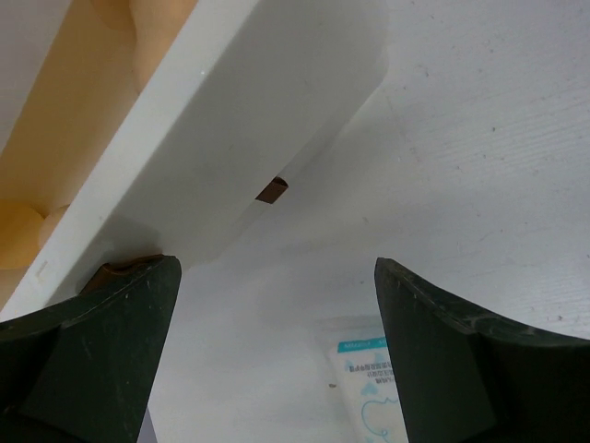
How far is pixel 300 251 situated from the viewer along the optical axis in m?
0.331

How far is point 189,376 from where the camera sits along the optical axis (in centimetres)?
40.8

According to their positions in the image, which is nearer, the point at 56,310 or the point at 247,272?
the point at 56,310

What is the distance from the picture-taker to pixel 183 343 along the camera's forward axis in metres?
0.407

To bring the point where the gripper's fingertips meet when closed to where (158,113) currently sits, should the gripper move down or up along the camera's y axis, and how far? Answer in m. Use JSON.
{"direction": "up", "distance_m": 0.049}

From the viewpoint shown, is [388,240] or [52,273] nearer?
[52,273]

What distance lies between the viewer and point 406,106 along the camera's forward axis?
0.912 ft

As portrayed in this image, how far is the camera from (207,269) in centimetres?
38.1

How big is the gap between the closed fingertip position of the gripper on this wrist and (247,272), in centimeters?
21.4

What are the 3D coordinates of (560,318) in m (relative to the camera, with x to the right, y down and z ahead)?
(0.188, 0.064, 0.246)

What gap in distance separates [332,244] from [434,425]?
0.228 m

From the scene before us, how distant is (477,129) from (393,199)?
7.7 centimetres

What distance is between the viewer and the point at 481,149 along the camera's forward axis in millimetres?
258

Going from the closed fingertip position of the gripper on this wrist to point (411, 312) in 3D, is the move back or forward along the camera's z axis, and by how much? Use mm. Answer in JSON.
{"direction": "back", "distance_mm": 42}

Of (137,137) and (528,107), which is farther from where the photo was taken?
(528,107)

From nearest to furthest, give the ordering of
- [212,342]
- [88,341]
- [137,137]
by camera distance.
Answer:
[88,341]
[137,137]
[212,342]

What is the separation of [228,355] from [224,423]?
79 mm

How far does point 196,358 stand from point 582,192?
1.239ft

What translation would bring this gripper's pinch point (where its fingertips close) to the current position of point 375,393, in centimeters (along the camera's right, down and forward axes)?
(7.0, 10.8, 11.6)

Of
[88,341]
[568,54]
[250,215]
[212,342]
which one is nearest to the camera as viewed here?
[88,341]

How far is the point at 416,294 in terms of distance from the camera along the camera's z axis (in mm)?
103

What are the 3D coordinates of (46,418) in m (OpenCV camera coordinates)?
(-0.048, 0.039, 0.072)

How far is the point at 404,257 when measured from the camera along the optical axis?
290 mm

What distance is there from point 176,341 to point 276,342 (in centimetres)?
13.1

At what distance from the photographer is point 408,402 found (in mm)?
110

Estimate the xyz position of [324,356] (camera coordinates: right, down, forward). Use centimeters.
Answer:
(3.3, 12.0, 32.9)

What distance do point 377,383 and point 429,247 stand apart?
0.358 feet
